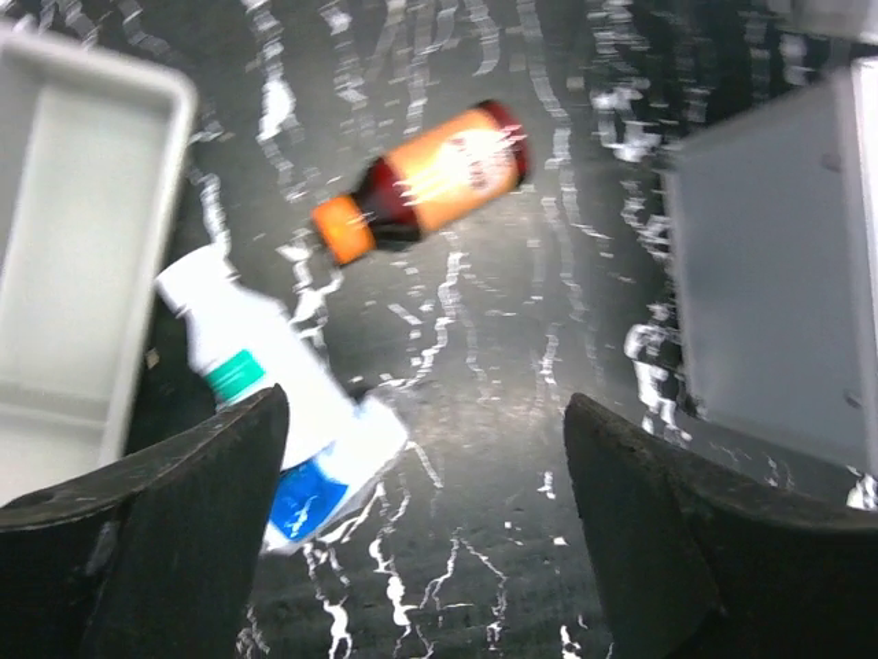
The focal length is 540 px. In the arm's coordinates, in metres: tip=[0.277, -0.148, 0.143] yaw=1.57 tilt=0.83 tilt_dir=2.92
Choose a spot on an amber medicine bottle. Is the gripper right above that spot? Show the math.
Amber medicine bottle: pixel (458, 165)
Where the gripper would land: (368, 352)
Gap right in the picture: about 0.035 m
Gap up in the picture: about 0.086 m
Picture right, in the arm's axes = (cos(yaw), sin(yaw)) = (cos(1.57), sin(1.57)) = (0.001, 1.000)
Picture up, in the arm's axes = (-sin(yaw), cos(yaw)) = (-1.000, 0.001)
Move = gap right * picture right + gap up * picture up = 0.035 * (0.001, 1.000) + 0.086 * (-1.000, 0.001) = (-0.086, 0.035) m
Target = tip + move = (0.277, -0.148) + (-0.086, 0.035) = (0.191, -0.113) m
Length of the move = sqrt((-0.086)^2 + 0.035^2) = 0.093 m
Lined up (within 0.02 m)? 0.093 >= 0.02, so no
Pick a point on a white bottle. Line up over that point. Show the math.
White bottle: pixel (244, 346)
Where the gripper would land: (368, 352)
Gap right in the picture: about -0.056 m
Gap up in the picture: about 0.008 m
Picture right, in the arm's axes = (cos(yaw), sin(yaw)) = (cos(1.57), sin(1.57)) = (0.001, 1.000)
Picture up, in the arm's axes = (-sin(yaw), cos(yaw)) = (-1.000, 0.001)
Move = gap right * picture right + gap up * picture up = -0.056 * (0.001, 1.000) + 0.008 * (-1.000, 0.001) = (-0.008, -0.056) m
Target = tip + move = (0.277, -0.148) + (-0.008, -0.056) = (0.269, -0.204) m
Length of the move = sqrt((-0.008)^2 + (-0.056)^2) = 0.057 m
Lined up before the move (within 0.02 m)? 0.057 >= 0.02, so no
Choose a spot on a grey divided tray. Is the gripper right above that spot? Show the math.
Grey divided tray: pixel (96, 122)
Where the gripper would land: (368, 352)
Gap right in the picture: about -0.123 m
Gap up in the picture: about 0.108 m
Picture right, in the arm's axes = (cos(yaw), sin(yaw)) = (cos(1.57), sin(1.57)) = (0.001, 1.000)
Picture up, in the arm's axes = (-sin(yaw), cos(yaw)) = (-1.000, 0.001)
Move = gap right * picture right + gap up * picture up = -0.123 * (0.001, 1.000) + 0.108 * (-1.000, 0.001) = (-0.108, -0.123) m
Target = tip + move = (0.277, -0.148) + (-0.108, -0.123) = (0.169, -0.271) m
Length of the move = sqrt((-0.108)^2 + (-0.123)^2) = 0.164 m
Lined up (within 0.02 m)? 0.164 >= 0.02, so no
